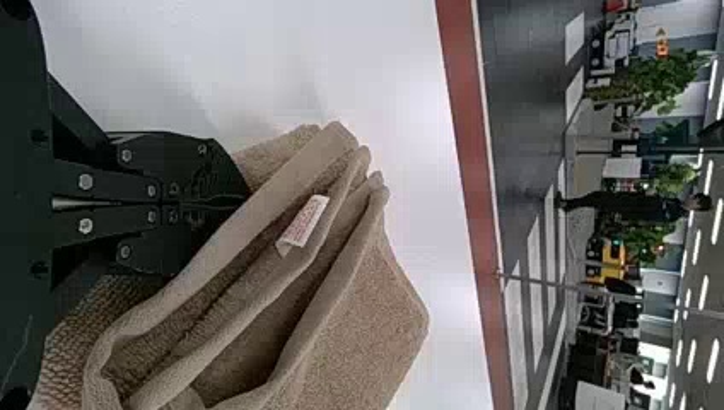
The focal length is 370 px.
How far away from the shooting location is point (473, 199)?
2.568 m

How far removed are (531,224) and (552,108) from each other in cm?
143.2

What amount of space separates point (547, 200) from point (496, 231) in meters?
1.751

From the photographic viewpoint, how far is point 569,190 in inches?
211.10

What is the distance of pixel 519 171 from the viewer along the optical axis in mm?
3398

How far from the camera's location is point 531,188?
376.4 centimetres

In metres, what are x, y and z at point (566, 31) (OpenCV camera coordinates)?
(2.551, -2.153, 4.586)

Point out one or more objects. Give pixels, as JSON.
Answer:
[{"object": "pale tag", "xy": [304, 224]}]

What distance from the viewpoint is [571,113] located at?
16.749 feet

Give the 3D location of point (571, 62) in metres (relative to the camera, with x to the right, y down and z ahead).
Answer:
(2.789, -1.885, 4.894)

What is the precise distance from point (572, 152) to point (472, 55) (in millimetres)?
3743

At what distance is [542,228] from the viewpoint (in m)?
4.217

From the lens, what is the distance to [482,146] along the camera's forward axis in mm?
2635

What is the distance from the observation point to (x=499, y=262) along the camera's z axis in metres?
3.110
